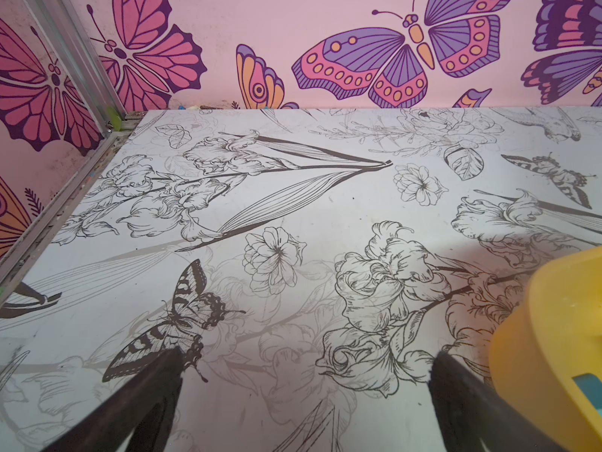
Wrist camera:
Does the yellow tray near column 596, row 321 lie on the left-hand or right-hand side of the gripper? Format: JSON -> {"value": "right"}
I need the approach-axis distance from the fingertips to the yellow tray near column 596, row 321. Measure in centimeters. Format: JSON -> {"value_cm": 7.0}
